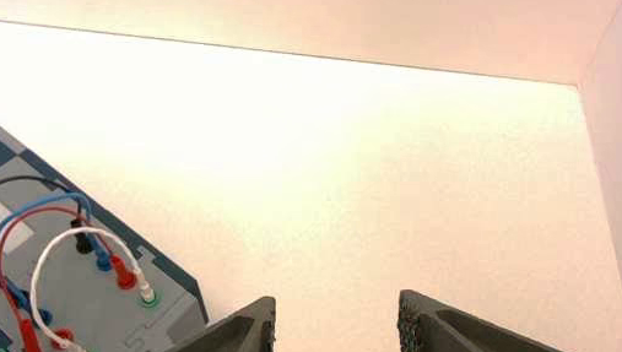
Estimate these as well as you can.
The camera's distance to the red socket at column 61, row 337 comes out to 33.2 centimetres.
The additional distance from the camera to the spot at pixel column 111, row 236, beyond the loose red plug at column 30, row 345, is 6.3 centimetres.
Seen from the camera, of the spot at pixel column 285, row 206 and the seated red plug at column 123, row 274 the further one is the spot at pixel column 285, row 206.
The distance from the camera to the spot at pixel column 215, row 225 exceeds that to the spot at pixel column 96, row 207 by 9.6 centimetres.
